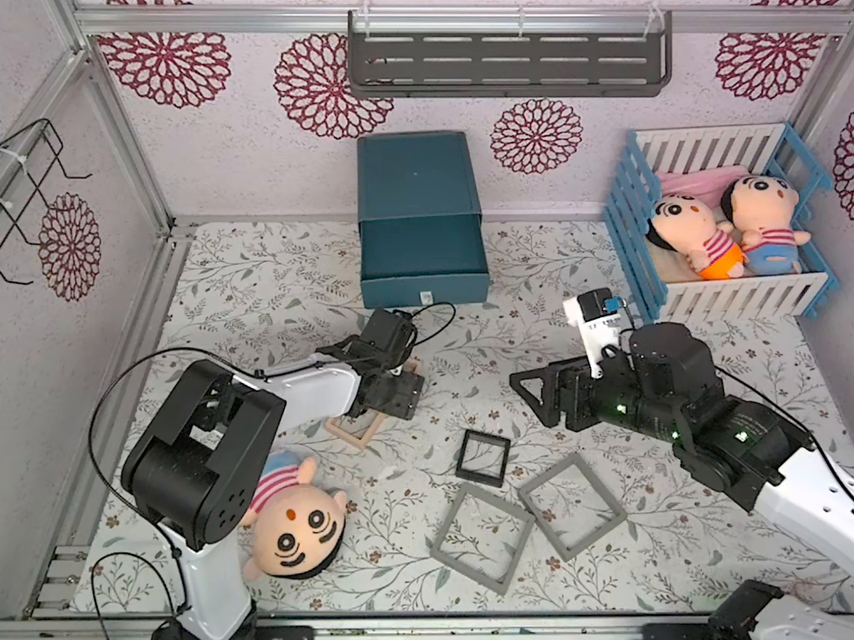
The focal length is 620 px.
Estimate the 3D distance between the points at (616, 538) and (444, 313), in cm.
45.0
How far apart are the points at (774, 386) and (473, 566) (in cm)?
56.8
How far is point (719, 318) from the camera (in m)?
1.078
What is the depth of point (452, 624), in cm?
78.3
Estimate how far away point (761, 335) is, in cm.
107.1
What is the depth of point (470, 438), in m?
0.937
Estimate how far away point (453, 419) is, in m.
0.966
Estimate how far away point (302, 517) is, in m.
0.779
